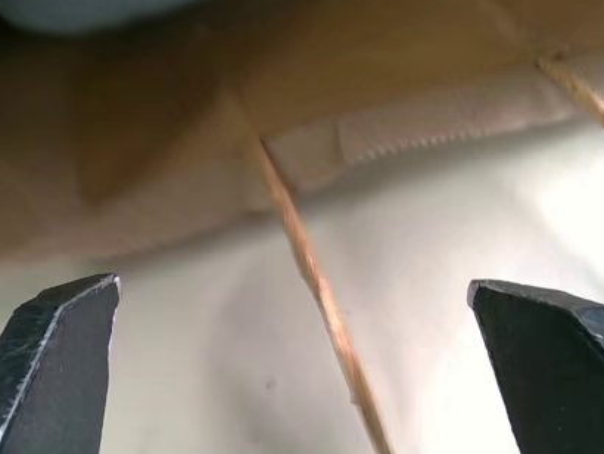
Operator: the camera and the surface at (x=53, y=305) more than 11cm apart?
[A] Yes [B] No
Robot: [B] No
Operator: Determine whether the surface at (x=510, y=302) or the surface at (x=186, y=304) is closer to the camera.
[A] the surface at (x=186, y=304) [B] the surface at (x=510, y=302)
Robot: [B] the surface at (x=510, y=302)
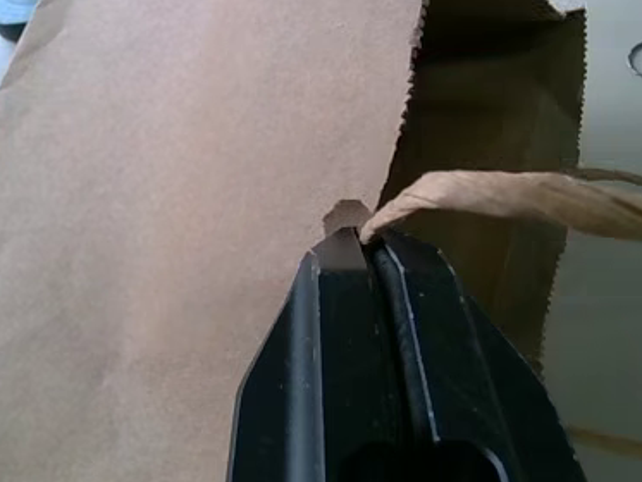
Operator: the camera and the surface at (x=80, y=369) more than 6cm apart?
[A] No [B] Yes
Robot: [B] Yes
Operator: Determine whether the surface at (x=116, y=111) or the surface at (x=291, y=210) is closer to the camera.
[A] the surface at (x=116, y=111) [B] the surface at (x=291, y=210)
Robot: [B] the surface at (x=291, y=210)
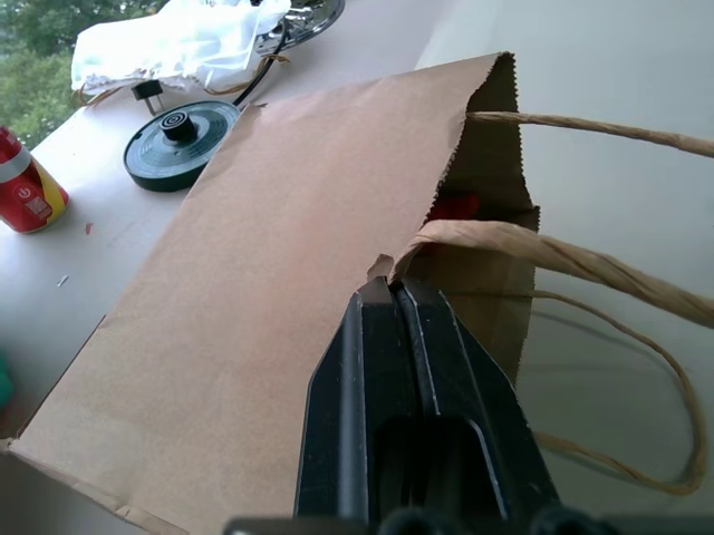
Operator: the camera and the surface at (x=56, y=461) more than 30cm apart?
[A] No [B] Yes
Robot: [A] No
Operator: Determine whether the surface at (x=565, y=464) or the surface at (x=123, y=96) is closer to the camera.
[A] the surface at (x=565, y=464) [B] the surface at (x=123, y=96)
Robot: [A] the surface at (x=565, y=464)
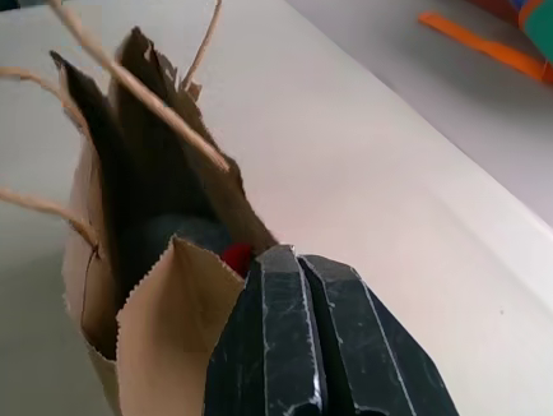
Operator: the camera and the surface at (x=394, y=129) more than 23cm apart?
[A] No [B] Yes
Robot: [B] Yes
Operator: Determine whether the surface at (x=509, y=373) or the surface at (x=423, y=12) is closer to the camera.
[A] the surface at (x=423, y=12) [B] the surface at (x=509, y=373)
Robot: [B] the surface at (x=509, y=373)
